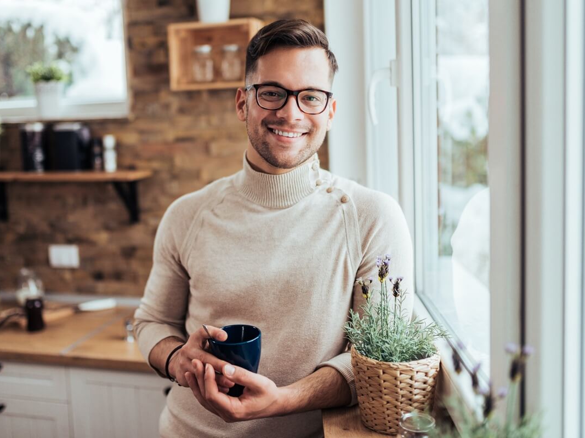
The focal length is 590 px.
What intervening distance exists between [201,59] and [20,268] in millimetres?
1351

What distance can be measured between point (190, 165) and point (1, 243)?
3.41 ft

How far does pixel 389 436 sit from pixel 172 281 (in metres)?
0.69

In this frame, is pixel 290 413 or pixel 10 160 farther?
pixel 10 160

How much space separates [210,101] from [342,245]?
1.35 m

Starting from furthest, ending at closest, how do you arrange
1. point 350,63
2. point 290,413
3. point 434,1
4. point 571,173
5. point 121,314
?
1. point 121,314
2. point 350,63
3. point 434,1
4. point 290,413
5. point 571,173

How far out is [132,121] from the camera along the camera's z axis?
8.43ft

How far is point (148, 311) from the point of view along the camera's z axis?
1.52 m

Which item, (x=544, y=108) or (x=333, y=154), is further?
(x=333, y=154)

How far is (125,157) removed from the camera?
2.59 m

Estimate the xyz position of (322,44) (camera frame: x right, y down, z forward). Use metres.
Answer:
(0.07, -0.39, 1.34)

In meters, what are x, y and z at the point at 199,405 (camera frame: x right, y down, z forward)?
(-0.22, 0.44, 1.40)

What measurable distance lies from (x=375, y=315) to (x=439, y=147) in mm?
546

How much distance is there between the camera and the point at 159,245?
4.99 feet

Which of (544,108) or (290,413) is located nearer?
(544,108)

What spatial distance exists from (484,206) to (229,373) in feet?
1.81

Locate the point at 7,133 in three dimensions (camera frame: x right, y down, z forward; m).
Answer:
(-1.31, -0.39, 2.72)

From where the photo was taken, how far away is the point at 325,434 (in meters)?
1.08

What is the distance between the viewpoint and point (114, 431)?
7.04ft

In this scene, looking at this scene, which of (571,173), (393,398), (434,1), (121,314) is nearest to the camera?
(571,173)

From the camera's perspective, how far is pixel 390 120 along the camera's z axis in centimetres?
196

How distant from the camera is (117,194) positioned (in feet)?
8.69

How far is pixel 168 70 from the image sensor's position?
2.51 metres
